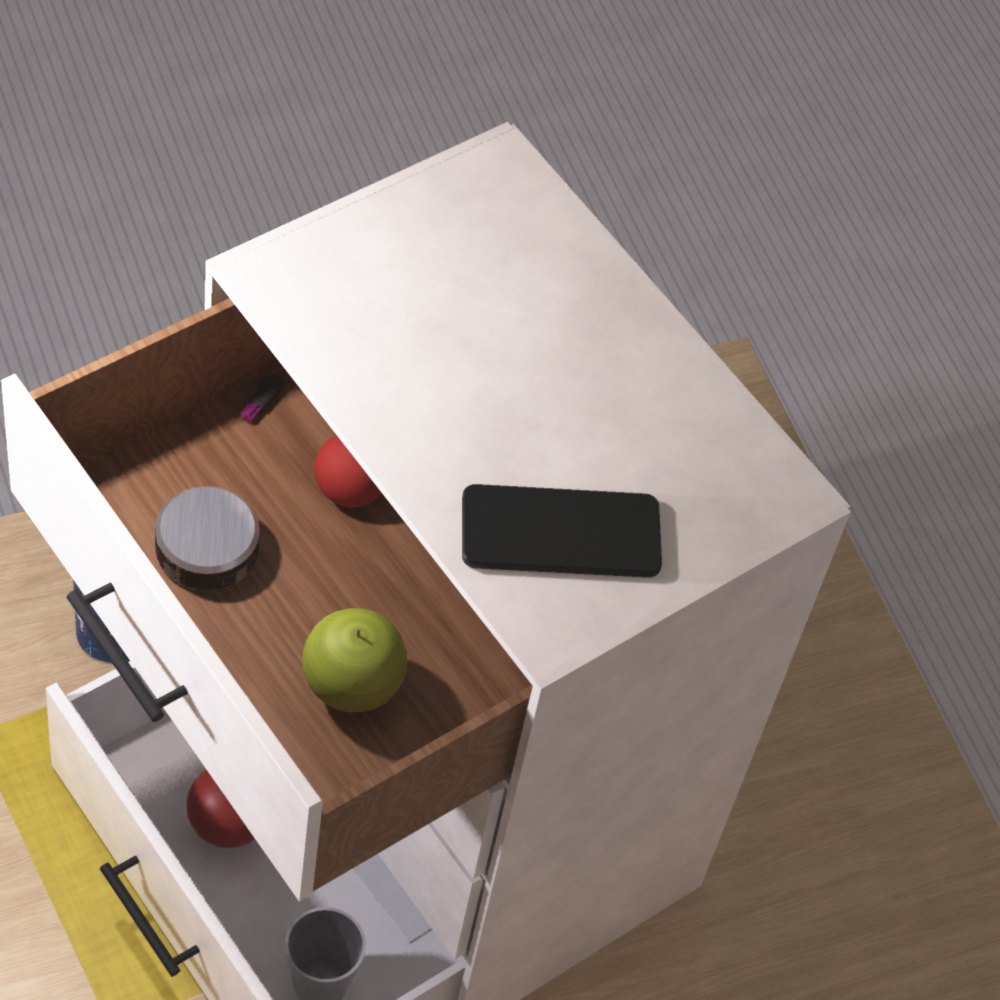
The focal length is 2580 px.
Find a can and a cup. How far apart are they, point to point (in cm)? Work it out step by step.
Can: at (207, 538), depth ~ 210.5 cm
Cup: at (324, 953), depth ~ 248.5 cm
Difference across the image ~ 41.1 cm
Depth difference = 248.5 - 210.5 = 38.0 cm
Distance = sqrt(difference across the image**2 + depth difference**2) = sqrt(41.1**2 + 38.0**2) = 56.0 cm
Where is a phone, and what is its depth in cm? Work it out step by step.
Location: (561, 530)
Opposite edges: (462, 525), (660, 536)
Apparent span = sqrt((660 - 462)**2 + (536 - 525)**2) = 198 px
Actual span ~ 15.3 cm
Distance from the camera = focal length * actual span / apparent span = 2580 * 15.3 / 198 = 199.4 cm
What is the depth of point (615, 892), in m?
2.43
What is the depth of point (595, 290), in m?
2.12
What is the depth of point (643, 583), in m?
1.97
